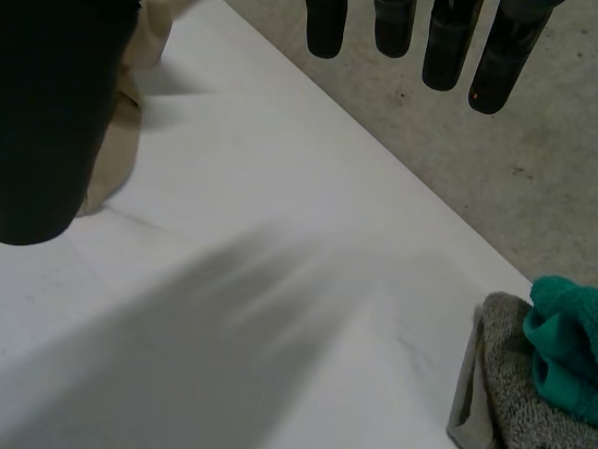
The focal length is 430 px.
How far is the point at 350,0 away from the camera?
0.647 m

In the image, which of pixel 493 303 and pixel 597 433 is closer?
pixel 597 433

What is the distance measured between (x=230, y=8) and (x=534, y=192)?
581 millimetres

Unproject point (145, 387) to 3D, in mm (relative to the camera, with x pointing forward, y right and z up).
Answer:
(186, -65, -69)

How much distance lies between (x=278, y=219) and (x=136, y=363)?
167mm

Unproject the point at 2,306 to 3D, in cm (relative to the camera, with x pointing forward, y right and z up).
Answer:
(17.6, -11.9, -3.3)

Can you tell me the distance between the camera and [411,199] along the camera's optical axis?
0.567m

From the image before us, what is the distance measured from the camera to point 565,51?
21.23 inches

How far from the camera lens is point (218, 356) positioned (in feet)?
0.714

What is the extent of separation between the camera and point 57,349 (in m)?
0.176

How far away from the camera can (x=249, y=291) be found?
26.2 centimetres

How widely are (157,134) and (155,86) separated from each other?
7.3 cm

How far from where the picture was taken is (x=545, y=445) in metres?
0.237

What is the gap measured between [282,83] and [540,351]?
46.4cm

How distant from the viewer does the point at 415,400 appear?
281 mm

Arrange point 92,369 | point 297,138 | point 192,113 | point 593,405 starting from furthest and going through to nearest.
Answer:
point 297,138 → point 192,113 → point 593,405 → point 92,369

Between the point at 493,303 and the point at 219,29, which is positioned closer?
the point at 493,303

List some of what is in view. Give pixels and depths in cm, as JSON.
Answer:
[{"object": "grey cloth", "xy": [509, 409], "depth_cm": 26.4}]
